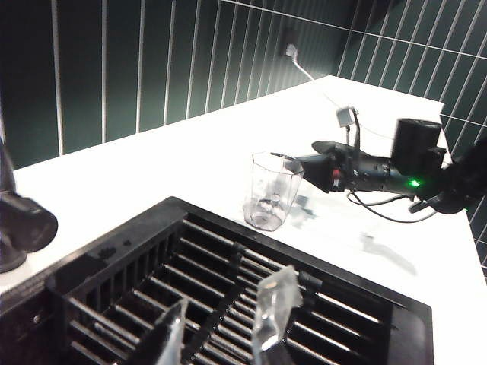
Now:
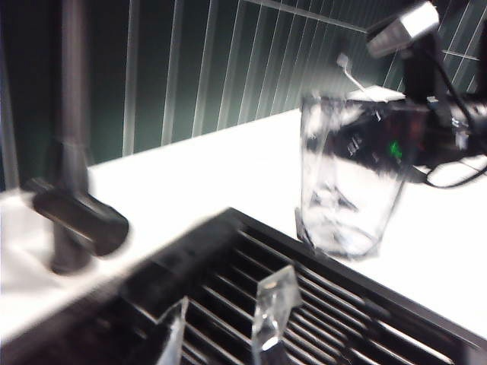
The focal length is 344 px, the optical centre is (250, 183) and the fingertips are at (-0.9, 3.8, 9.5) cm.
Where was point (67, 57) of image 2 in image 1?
out of view
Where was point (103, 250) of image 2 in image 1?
[27, 244]
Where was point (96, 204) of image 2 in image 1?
[17, 200]
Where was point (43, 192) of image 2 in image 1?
out of view
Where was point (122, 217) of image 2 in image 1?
[47, 211]
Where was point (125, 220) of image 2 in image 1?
[51, 214]
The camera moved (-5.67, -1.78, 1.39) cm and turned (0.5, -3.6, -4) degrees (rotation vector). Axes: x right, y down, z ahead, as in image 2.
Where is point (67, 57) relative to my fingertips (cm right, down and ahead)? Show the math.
Same point in image 1: out of view, so can't triangulate
Depth by eye ≈ 27.6 cm
Right of the camera ≈ -14.5 cm
Down from the camera ≈ -10.0 cm
From the fingertips = (right, down, depth) − fingertips = (-14.5, -10.0, 27.6) − (-0.9, 3.8, 9.5) = (-13.6, -13.8, 18.1) cm
Would closing now pinch that exact spot? no
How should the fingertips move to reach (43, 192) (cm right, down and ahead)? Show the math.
Same point in image 1: out of view, so can't triangulate
Depth by eye ≈ 24.2 cm
Right of the camera ≈ -14.4 cm
Down from the camera ≈ 0.6 cm
From the fingertips = (right, down, depth) − fingertips = (-14.4, 0.6, 24.2) − (-0.9, 3.8, 9.5) = (-13.5, -3.2, 14.7) cm
Would closing now pinch that exact spot? no
